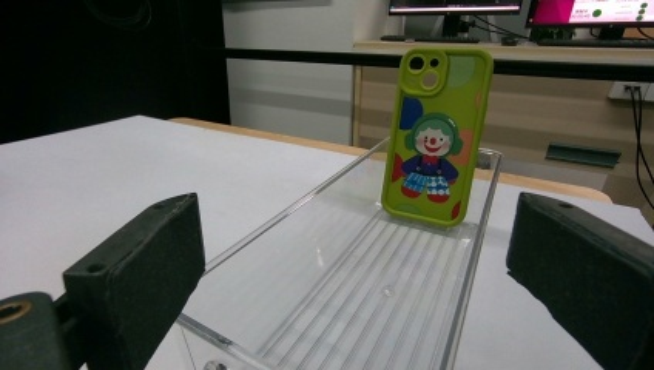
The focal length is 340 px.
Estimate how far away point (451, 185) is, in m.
0.288
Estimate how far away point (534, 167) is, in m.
1.326
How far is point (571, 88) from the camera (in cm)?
116.6
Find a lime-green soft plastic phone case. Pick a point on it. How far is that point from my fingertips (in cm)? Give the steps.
Where the fingertips would meet: pixel (352, 204), depth: about 11.2 cm
Lime-green soft plastic phone case: pixel (443, 84), depth: about 28.0 cm
Forward = object depth - fingertip depth = 28.0 - 11.2 = 16.8 cm
Right of the fingertips: about 8.9 cm
Down from the fingertips: about -9.1 cm
Straight-line distance = sqrt(forward^2 + right^2 + down^2) = sqrt(16.8^2 + 8.9^2 + (-9.1)^2) = 21.1 cm
